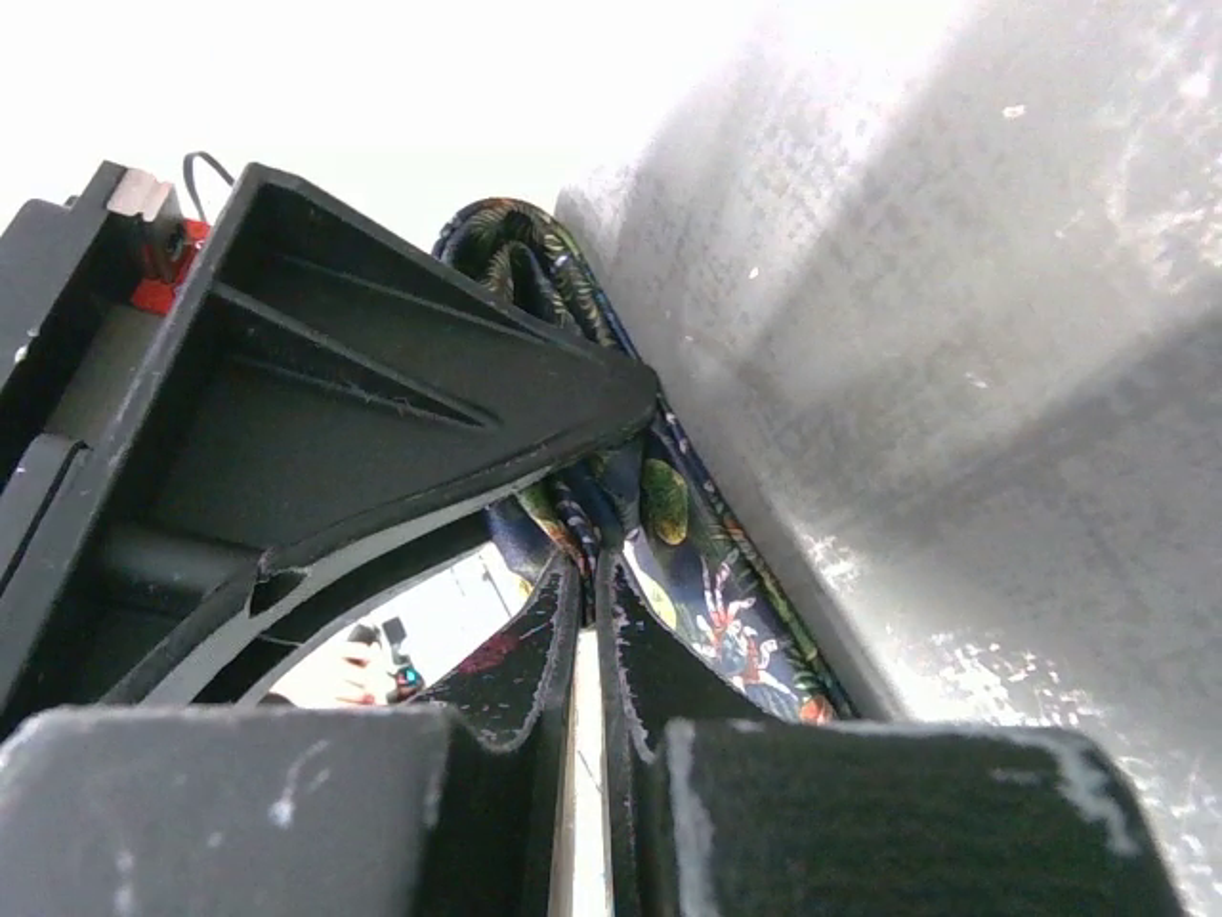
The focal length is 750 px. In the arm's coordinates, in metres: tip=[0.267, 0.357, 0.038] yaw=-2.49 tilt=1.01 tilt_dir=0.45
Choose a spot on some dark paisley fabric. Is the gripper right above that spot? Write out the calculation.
Dark paisley fabric: at (646, 491)
Going straight down, the gripper lands at: (663, 532)
Gap right in the picture ≈ -0.007 m
Gap up in the picture ≈ 0.005 m
Picture right, in the arm's axes = (cos(yaw), sin(yaw)) = (cos(-2.49), sin(-2.49)) = (-0.795, -0.606)
Picture up, in the arm's axes = (-sin(yaw), cos(yaw)) = (0.606, -0.795)
Move = gap right · picture right + gap up · picture up = -0.007 · (-0.795, -0.606) + 0.005 · (0.606, -0.795) = (0.009, 0.000) m
Target = tip + move = (0.267, 0.357) + (0.009, 0.000) = (0.276, 0.357) m
Distance to move = √(0.009² + 0.000²) = 0.009 m
Lined up (within 0.02 m)? 0.009 < 0.02, so yes
